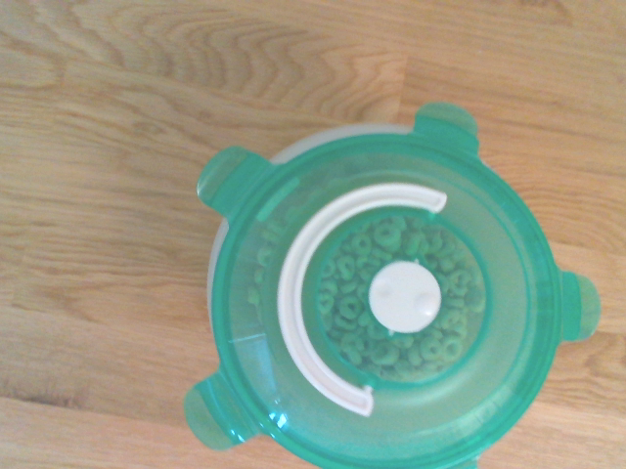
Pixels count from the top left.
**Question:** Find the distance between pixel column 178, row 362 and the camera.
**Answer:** 34.1 centimeters

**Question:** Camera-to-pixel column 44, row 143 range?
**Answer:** 34.2 centimeters

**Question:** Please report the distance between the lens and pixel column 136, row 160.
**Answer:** 34.9 centimeters

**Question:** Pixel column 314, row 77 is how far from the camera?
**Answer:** 37.0 centimeters

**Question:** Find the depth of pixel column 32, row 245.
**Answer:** 33.6 centimeters

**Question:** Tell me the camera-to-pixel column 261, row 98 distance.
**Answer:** 36.3 centimeters

